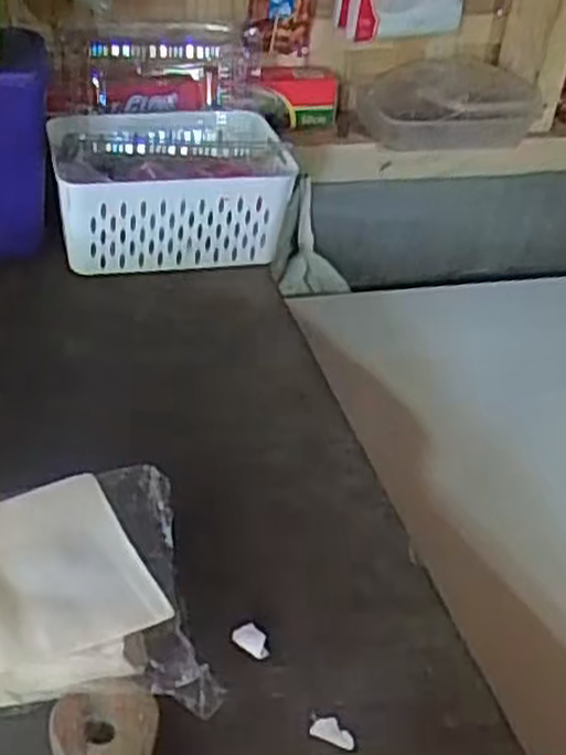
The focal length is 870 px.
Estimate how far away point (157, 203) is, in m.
0.735
